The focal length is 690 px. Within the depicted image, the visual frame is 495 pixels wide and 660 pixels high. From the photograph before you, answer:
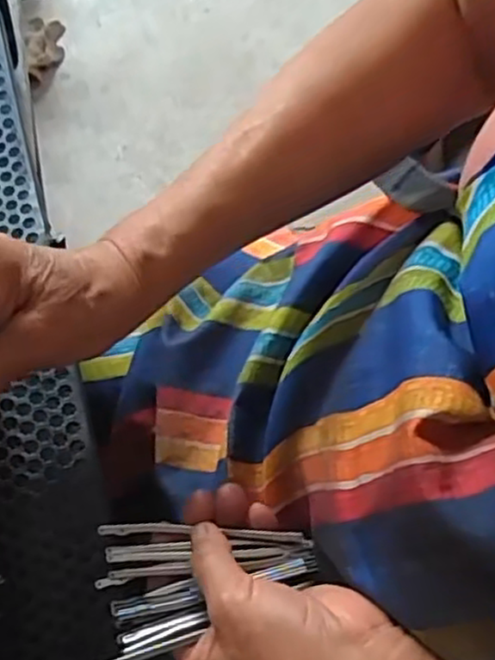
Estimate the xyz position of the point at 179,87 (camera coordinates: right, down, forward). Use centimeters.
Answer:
(-13.0, -41.5, 131.8)

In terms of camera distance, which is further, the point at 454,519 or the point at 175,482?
the point at 175,482

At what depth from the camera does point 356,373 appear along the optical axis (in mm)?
346

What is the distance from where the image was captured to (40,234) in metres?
0.447

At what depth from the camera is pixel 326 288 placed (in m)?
0.467

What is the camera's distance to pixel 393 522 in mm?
288

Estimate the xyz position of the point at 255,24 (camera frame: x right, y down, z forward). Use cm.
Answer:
(0.0, -54.1, 141.3)

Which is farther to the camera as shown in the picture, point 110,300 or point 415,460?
point 110,300

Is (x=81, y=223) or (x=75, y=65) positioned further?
(x=75, y=65)

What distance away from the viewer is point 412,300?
1.070 ft

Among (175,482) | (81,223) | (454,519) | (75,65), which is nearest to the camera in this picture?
(454,519)

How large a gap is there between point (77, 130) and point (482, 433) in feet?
3.610

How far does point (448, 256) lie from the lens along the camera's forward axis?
0.354m

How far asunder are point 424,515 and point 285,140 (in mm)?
188

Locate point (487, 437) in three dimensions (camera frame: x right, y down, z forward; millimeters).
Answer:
(91, 43, 281)

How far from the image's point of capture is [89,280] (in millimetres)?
315

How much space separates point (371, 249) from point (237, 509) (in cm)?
19.9

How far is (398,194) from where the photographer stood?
465mm

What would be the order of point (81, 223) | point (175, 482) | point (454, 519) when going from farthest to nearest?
point (81, 223), point (175, 482), point (454, 519)

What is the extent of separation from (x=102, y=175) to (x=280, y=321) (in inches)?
32.69

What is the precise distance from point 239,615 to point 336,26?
0.275 m

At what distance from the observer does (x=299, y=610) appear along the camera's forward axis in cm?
28.9

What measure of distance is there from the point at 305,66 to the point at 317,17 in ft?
3.825
